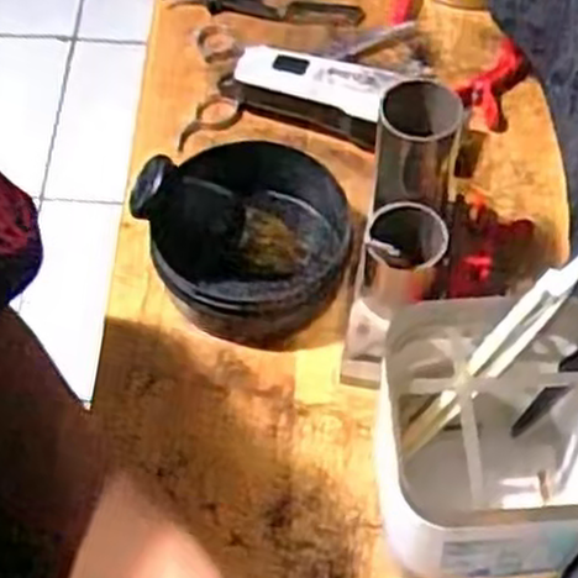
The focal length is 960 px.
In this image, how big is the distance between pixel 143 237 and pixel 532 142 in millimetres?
227

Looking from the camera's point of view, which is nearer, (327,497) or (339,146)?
(327,497)

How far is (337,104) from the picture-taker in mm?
536

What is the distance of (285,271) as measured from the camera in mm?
486

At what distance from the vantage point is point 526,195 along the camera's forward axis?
0.536 metres

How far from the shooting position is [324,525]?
432mm

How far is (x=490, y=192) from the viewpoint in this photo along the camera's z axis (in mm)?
539

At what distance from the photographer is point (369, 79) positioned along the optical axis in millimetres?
531

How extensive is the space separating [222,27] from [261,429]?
0.892 feet

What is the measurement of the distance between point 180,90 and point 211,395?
0.659ft

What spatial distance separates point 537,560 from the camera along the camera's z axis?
1.272 feet

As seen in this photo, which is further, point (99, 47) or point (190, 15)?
point (99, 47)

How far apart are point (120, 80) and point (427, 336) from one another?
5.652 ft

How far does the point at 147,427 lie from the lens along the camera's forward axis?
45.9cm

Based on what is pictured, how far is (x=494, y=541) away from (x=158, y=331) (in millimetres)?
208

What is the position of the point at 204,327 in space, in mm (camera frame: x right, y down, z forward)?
(-43, 20, 492)

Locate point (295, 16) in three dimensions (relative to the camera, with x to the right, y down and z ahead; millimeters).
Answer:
(4, -168, 609)

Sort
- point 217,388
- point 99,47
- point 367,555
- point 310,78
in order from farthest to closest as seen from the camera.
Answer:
point 99,47, point 310,78, point 217,388, point 367,555

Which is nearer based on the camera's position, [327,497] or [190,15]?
[327,497]

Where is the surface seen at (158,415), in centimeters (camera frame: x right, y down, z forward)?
(-6.3, 6.1, 46.3)

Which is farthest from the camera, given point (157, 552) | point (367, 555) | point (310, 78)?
point (310, 78)

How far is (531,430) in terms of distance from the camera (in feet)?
1.488

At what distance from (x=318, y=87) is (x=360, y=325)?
14.3 centimetres
